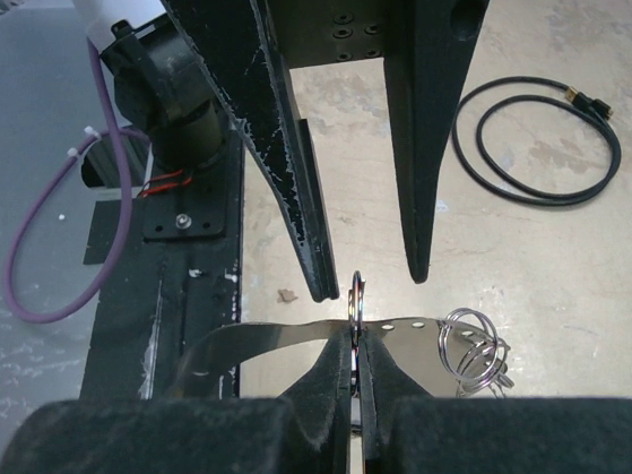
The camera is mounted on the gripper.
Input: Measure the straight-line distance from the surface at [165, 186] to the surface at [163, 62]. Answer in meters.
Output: about 0.13 metres
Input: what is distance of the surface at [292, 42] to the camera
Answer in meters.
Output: about 0.15 metres
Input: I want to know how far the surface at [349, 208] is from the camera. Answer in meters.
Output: about 0.45 metres
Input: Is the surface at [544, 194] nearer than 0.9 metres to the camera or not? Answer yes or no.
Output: yes
